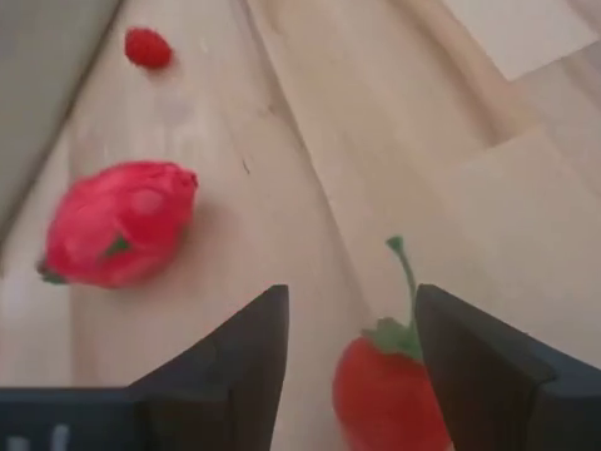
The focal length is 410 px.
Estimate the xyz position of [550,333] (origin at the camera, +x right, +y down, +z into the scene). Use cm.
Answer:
(8.2, 3.6, 12.9)

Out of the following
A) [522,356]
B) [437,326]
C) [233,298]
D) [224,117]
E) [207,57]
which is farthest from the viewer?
[207,57]

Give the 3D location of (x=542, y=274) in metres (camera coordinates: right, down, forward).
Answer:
(0.085, 0.017, 0.137)

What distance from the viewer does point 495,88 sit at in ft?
0.568

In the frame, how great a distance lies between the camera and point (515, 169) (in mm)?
155

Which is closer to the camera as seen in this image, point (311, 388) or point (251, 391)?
point (251, 391)

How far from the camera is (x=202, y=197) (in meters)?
0.205

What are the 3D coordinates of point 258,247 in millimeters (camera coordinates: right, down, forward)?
(-18, 10, 182)

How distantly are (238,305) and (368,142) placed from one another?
0.303 feet

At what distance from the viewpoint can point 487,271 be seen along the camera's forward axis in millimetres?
144

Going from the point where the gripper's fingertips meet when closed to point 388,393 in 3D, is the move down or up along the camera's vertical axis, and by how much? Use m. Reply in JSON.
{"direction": "down", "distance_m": 0.026}

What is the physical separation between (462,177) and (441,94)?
4.4 cm

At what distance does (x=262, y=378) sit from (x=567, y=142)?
14.9cm

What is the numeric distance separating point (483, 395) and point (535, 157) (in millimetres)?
118

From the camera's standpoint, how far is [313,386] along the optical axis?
0.488 feet

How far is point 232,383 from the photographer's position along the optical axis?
2.32 inches

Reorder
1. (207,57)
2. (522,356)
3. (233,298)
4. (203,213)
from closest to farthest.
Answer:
(522,356) < (233,298) < (203,213) < (207,57)

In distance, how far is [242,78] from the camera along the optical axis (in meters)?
0.232

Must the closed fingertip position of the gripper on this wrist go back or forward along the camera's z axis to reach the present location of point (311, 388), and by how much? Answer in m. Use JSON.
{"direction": "forward", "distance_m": 0.040}

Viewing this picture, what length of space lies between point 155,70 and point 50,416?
264mm

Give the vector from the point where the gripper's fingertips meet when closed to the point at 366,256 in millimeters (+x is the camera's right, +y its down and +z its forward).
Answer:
(11, -7, 54)

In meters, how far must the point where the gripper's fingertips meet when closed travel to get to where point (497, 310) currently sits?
0.061

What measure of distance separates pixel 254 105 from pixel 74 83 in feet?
0.465

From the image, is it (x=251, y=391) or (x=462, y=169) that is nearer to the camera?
(x=251, y=391)

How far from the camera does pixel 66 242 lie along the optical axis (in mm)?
164

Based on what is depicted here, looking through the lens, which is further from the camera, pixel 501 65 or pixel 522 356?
pixel 501 65

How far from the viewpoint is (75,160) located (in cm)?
25.3
